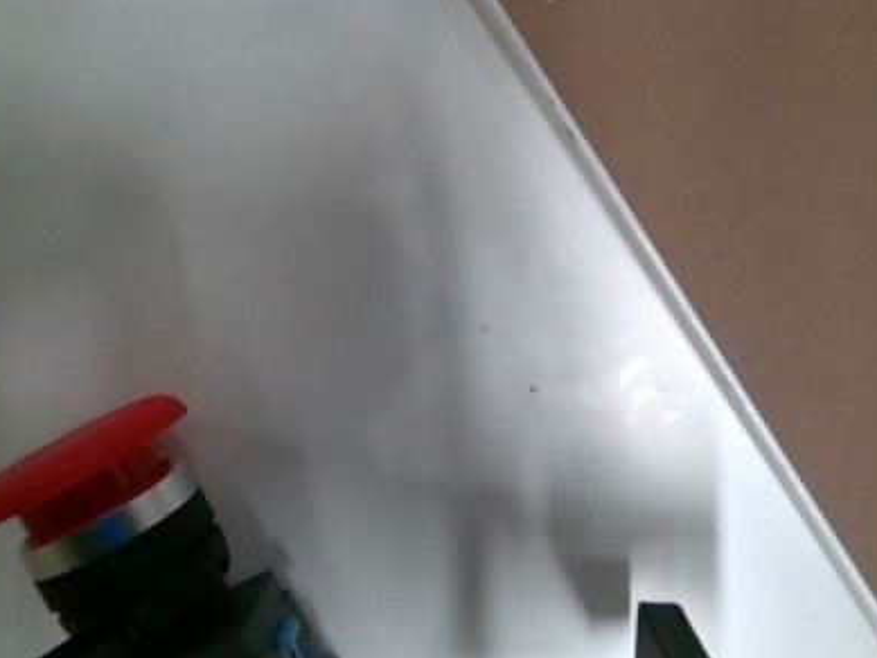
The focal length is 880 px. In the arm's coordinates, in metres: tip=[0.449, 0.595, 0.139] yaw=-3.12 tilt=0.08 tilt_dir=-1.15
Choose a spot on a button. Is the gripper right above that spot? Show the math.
Button: at (136, 537)
Spot straight below the gripper: (387, 622)
Offset right in the image: about -0.035 m
Offset up in the image: about 0.026 m
Image right, in the arm's axes = (cos(yaw), sin(yaw)) = (cos(-3.12), sin(-3.12)) = (-1.000, -0.022)
Image up, in the arm's axes = (-sin(yaw), cos(yaw)) = (0.022, -1.000)
Move = offset right * image right + offset up * image up = -0.035 * (-1.000, -0.022) + 0.026 * (0.022, -1.000) = (0.036, -0.025) m
New position = tip + move = (0.449, 0.595) + (0.036, -0.025) = (0.485, 0.570) m
Distance to move = sqrt(0.036^2 + (-0.025)^2) = 0.044 m
Lined up (within 0.02 m)? 0.044 >= 0.02, so no
